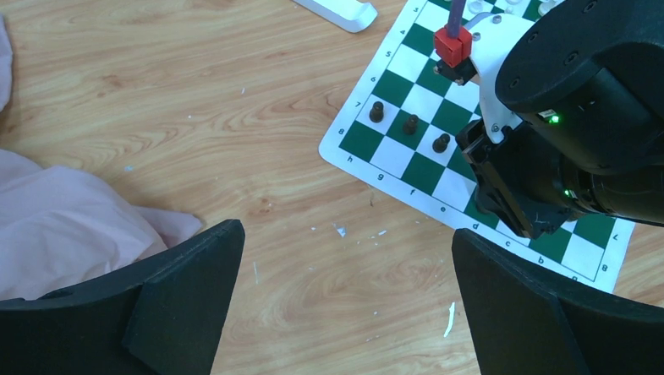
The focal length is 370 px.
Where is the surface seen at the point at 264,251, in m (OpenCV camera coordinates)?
(-0.068, 0.064, 0.370)

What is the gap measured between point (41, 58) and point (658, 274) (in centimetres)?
71.2

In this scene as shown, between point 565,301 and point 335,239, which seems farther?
point 335,239

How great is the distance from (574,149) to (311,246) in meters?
0.261

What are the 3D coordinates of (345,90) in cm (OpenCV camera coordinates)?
(1.6, -11.0, 41.4)

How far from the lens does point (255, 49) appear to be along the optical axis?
427mm

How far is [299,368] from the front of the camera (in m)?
0.342

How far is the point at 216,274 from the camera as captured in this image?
0.403 feet

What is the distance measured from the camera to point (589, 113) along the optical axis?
13.8 cm

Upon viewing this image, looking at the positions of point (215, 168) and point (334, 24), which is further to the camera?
point (334, 24)

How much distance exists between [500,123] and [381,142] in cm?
17.0

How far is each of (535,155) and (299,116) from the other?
0.822 ft

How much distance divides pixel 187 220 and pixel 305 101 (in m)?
0.177

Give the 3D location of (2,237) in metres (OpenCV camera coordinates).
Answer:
(-0.207, 0.032, 0.236)

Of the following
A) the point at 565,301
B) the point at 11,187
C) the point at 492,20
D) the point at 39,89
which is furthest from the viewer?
the point at 39,89

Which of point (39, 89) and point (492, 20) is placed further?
point (39, 89)

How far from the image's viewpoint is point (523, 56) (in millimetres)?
165

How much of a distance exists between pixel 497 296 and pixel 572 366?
35 mm

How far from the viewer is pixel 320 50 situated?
1.400ft

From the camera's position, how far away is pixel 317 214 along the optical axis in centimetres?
37.9

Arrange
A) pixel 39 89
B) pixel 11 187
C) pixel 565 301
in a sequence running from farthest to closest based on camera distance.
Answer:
pixel 39 89, pixel 11 187, pixel 565 301

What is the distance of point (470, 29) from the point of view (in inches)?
9.13

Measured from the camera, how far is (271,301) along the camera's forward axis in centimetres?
35.8
